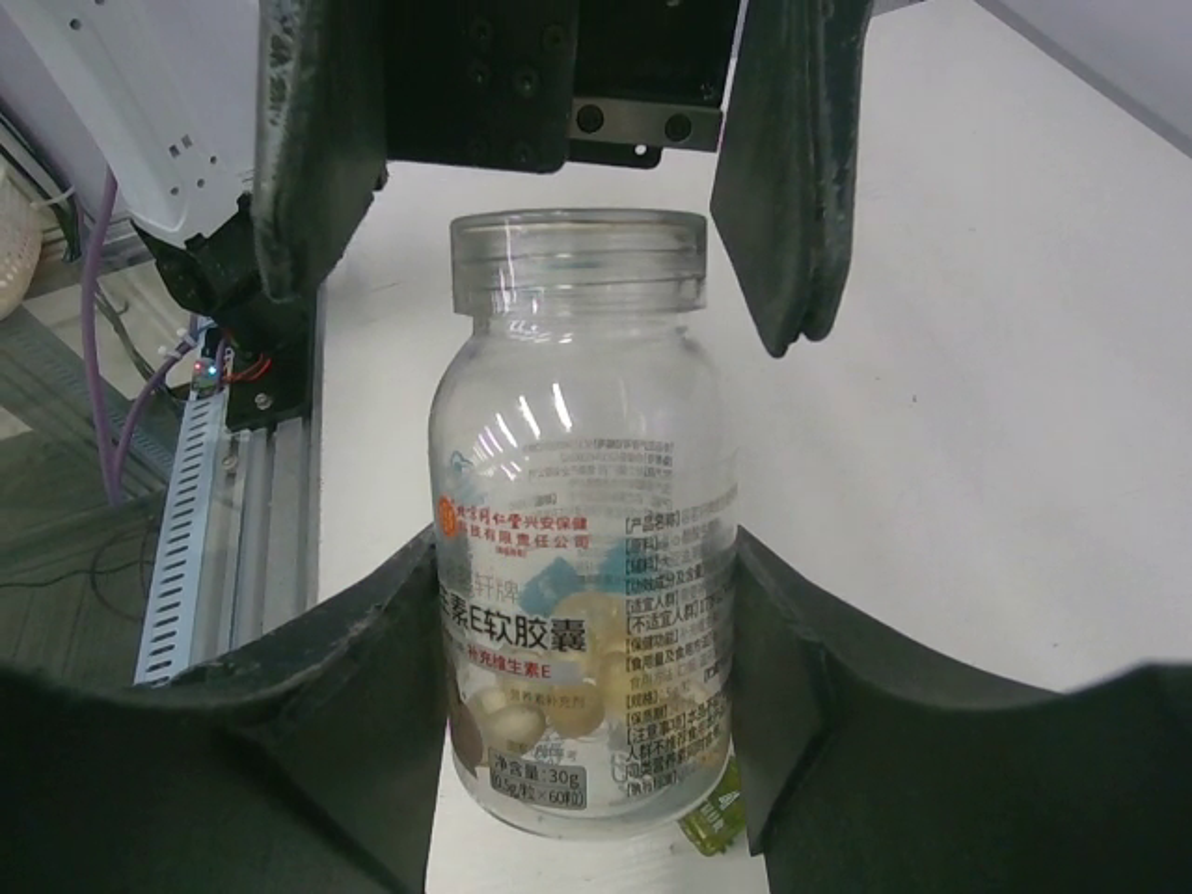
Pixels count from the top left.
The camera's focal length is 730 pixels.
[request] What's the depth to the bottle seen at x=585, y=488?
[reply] 9.9 centimetres
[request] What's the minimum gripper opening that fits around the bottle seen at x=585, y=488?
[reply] 4.6 centimetres
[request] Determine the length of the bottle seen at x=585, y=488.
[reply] 9.0 centimetres
